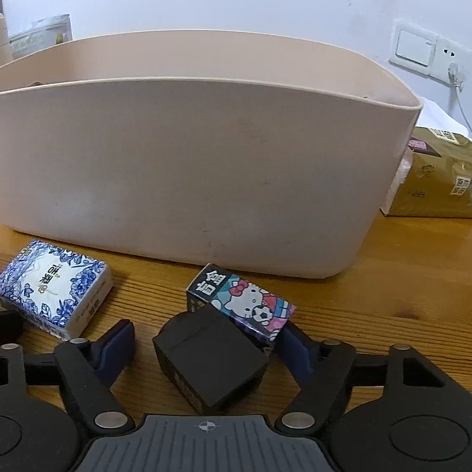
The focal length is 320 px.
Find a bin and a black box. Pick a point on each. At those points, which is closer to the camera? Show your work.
Bin: pixel (166, 168), depth ≈ 13.5 cm
Black box: pixel (209, 364), depth ≈ 11.1 cm
Compare the depths: 11.1 < 13.5
Closer to the camera: black box
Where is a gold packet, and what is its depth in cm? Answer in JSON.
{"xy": [442, 177], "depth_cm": 20.1}
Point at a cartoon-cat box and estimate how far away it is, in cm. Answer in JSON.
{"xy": [244, 300], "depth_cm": 15.0}
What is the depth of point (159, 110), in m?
0.112
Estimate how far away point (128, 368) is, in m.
0.152
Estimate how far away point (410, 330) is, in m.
0.164
